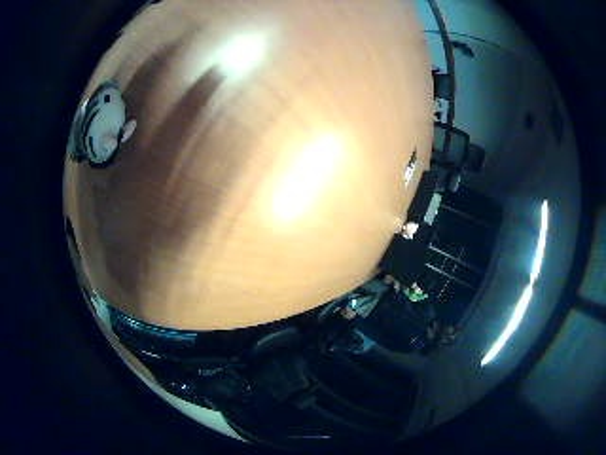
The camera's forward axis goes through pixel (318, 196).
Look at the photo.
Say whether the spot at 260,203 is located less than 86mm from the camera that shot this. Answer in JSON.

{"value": false}

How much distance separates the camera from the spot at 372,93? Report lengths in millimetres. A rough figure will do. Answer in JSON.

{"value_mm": 233}

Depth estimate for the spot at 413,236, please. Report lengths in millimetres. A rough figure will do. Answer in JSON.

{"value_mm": 1278}

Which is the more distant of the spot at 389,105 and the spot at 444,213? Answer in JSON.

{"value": "spot at 444,213"}

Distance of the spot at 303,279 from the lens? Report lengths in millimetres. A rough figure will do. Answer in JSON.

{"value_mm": 289}

